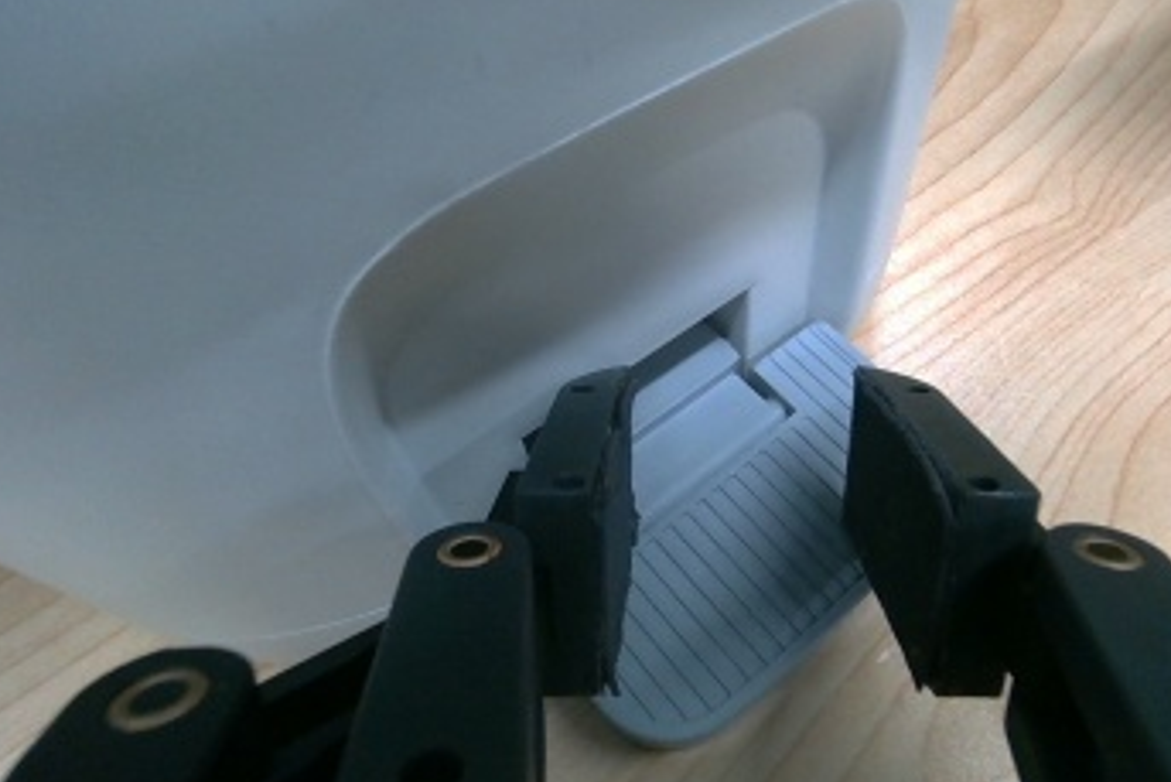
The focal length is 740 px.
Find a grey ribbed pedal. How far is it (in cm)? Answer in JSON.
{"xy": [745, 568], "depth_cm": 9.7}
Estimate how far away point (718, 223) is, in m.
0.098
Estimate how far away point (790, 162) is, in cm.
10.0
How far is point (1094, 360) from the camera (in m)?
0.138
